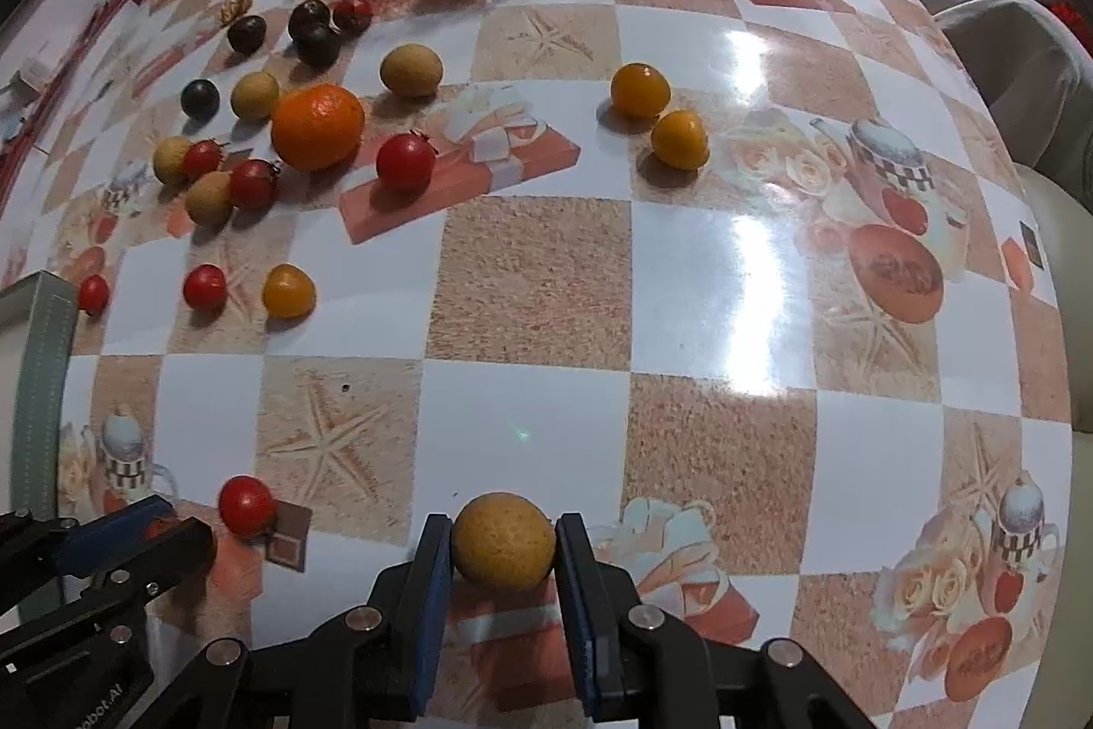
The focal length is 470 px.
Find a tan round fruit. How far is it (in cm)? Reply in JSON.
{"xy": [504, 540], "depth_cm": 10.4}
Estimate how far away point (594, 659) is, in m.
0.067
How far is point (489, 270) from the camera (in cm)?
15.5
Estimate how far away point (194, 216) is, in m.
0.166
